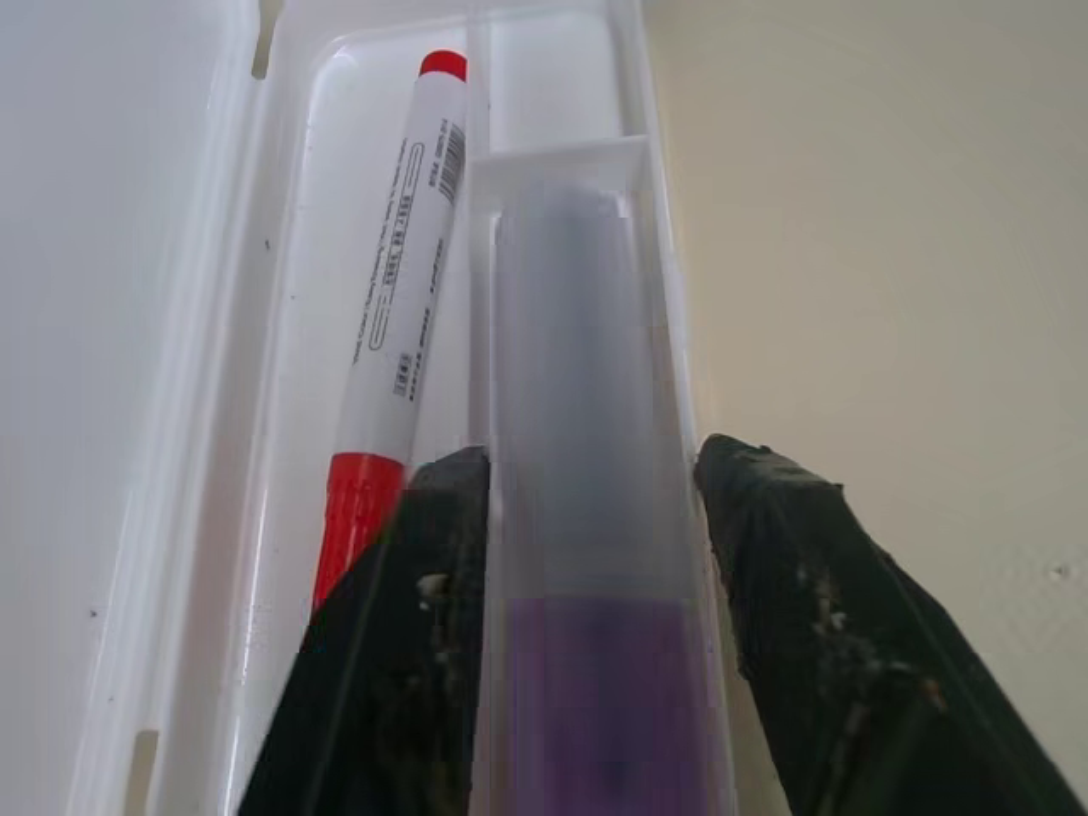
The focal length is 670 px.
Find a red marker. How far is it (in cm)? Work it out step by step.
Pixel: (395, 325)
Opposite edges: (361, 324), (429, 338)
Size in pixels = √((429 − 361)² + (338 − 324)²) = 69 px
True size ≈ 1.3 cm
Distance = focal length × true size ÷ size in pixels = 670 × 1.3 ÷ 69 = 12.6 cm
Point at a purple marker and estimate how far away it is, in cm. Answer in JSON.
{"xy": [587, 563], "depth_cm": 11.0}
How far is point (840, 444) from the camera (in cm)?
12.0
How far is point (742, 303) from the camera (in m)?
0.132
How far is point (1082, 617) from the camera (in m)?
0.108
